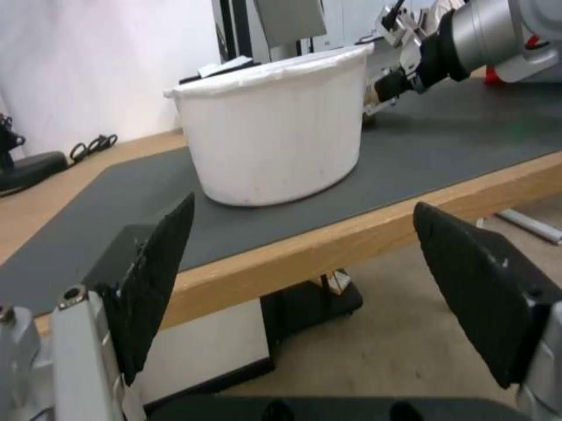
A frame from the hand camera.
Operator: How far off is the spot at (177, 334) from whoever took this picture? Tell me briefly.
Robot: Maybe 100.3 cm.
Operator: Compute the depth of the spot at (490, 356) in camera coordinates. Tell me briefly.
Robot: Around 8.3 cm.
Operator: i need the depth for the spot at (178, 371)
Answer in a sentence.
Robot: It's about 103.9 cm away.
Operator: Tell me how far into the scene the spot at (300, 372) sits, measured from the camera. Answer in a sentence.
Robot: Its depth is about 109.1 cm.
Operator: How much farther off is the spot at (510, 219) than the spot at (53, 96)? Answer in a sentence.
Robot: It's 84.9 cm farther away.
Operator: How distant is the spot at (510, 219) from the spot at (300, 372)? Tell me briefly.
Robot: roughly 137.5 cm
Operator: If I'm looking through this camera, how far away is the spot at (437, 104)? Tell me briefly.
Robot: About 50.7 cm from the camera.
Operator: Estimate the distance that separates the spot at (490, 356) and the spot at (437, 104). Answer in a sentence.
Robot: It comes to 50.8 cm.
